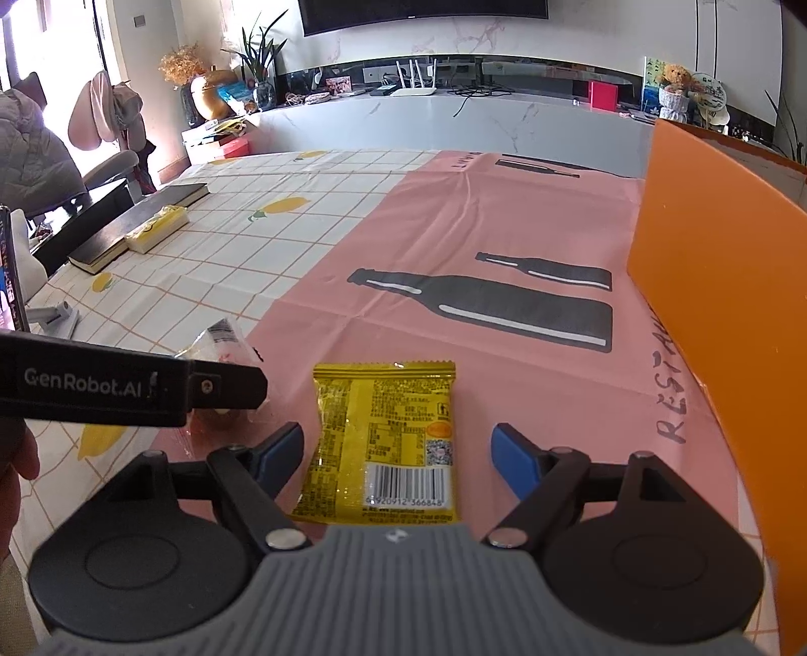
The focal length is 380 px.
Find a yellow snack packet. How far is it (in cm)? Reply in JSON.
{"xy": [386, 439], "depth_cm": 13.7}
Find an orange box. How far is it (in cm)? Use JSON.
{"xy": [716, 282], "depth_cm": 13.9}
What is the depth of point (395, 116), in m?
1.49
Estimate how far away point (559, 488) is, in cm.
7.2
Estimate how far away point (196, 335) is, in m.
0.23
